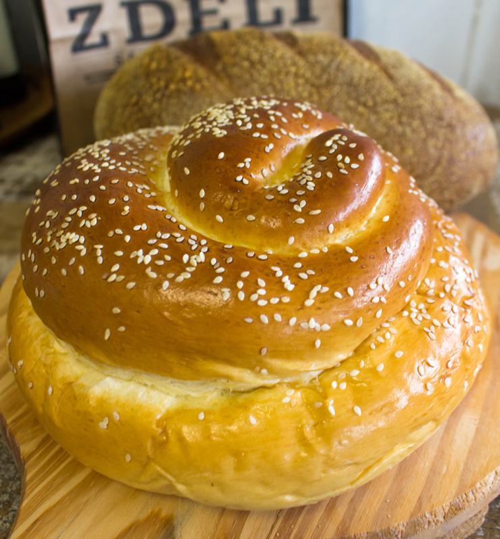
Edge to edge, the round challah loaf at (244, 307) spans 21.5 centimeters.
The actual length of the crusty rye loaf at (324, 82) is close to 25.9 centimeters.
Of the crusty rye loaf at (324, 82) and the round challah loaf at (244, 307), the more distant from the viewpoint is the crusty rye loaf.
